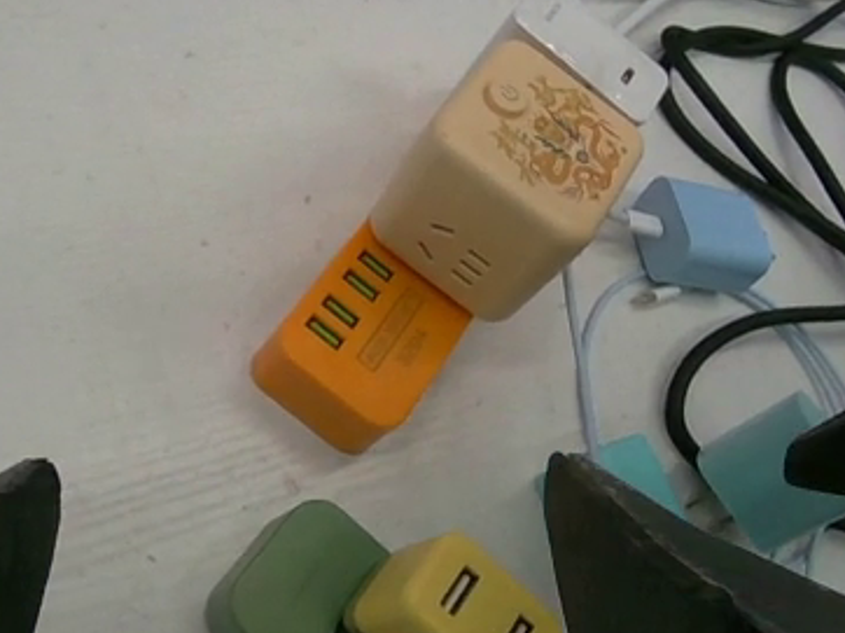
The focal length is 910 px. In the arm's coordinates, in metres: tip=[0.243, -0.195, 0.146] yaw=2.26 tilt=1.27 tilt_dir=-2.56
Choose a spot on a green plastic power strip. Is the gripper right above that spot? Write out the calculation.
Green plastic power strip: pixel (278, 606)
Spot straight below the gripper: (168, 582)
Offset right in the picture ≈ 0.026 m
Offset up in the picture ≈ -0.008 m
Picture right, in the arm's axes = (cos(yaw), sin(yaw)) = (cos(2.26), sin(2.26)) = (-0.636, 0.772)
Picture up, in the arm's axes = (-sin(yaw), cos(yaw)) = (-0.772, -0.636)
Move = offset right * picture right + offset up * picture up = 0.026 * (-0.636, 0.772) + (-0.008) * (-0.772, -0.636) = (-0.010, 0.025) m
Goal = tip + move = (0.243, -0.195) + (-0.010, 0.025) = (0.233, -0.170) m
Distance to move = sqrt((-0.010)^2 + 0.025^2) = 0.027 m
Lined up (within 0.02 m)? 0.027 >= 0.02, so no
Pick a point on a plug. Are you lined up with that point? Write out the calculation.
Plug: pixel (444, 615)
Spot straight below the gripper: (168, 582)
Offset right in the picture ≈ 0.054 m
Offset up in the picture ≈ -0.015 m
Picture right, in the arm's axes = (cos(yaw), sin(yaw)) = (cos(2.26), sin(2.26)) = (-0.636, 0.772)
Picture up, in the arm's axes = (-sin(yaw), cos(yaw)) = (-0.772, -0.636)
Move = offset right * picture right + offset up * picture up = 0.054 * (-0.636, 0.772) + (-0.015) * (-0.772, -0.636) = (-0.023, 0.051) m
Goal = tip + move = (0.243, -0.195) + (-0.023, 0.051) = (0.220, -0.144) m
Distance to move = sqrt((-0.023)^2 + 0.051^2) = 0.056 m
Lined up (within 0.02 m)? 0.056 >= 0.02, so no
